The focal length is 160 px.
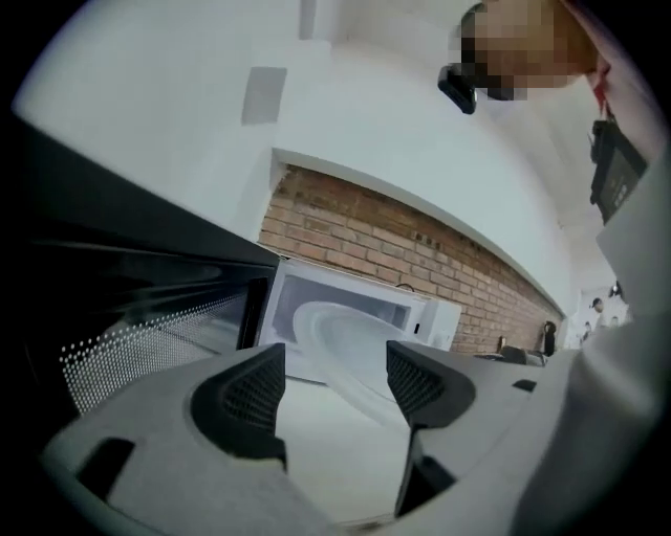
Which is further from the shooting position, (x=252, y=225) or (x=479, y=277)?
(x=479, y=277)

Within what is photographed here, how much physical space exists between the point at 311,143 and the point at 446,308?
0.692 metres

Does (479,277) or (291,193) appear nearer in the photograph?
(291,193)

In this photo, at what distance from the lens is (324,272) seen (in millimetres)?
298

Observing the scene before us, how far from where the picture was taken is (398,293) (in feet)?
1.039

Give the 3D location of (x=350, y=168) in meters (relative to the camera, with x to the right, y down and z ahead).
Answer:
(0.059, -0.379, 0.549)

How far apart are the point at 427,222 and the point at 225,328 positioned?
0.915 m

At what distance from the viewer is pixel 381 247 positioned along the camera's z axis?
0.709 meters

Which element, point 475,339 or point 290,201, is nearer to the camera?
point 290,201

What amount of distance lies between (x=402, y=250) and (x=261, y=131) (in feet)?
2.571

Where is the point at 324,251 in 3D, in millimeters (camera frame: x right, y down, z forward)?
(-47, -62, 668)

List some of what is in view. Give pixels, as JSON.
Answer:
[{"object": "plate", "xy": [346, 347]}]

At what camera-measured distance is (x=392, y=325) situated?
359mm

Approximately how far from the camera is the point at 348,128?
0.536m

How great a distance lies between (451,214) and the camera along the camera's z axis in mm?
616

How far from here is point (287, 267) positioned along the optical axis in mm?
289

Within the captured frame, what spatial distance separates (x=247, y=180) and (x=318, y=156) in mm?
273

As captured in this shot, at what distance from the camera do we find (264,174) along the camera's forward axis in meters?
0.539
